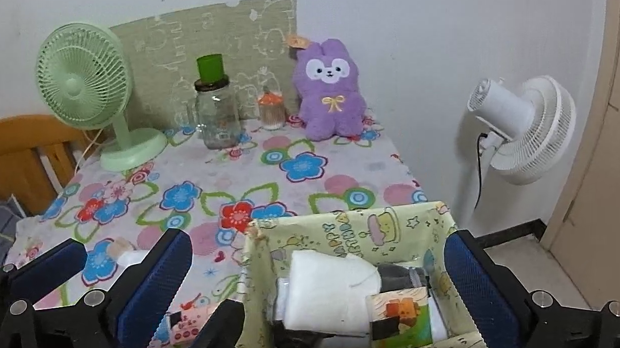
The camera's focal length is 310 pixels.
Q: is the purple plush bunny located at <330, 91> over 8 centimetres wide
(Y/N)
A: Y
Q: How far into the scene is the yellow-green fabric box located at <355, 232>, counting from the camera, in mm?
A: approximately 295 millimetres
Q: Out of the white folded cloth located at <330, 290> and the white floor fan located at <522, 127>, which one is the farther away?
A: the white floor fan
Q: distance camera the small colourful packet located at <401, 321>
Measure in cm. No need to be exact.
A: approximately 23 centimetres
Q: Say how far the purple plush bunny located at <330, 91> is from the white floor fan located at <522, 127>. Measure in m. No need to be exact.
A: approximately 0.46 metres
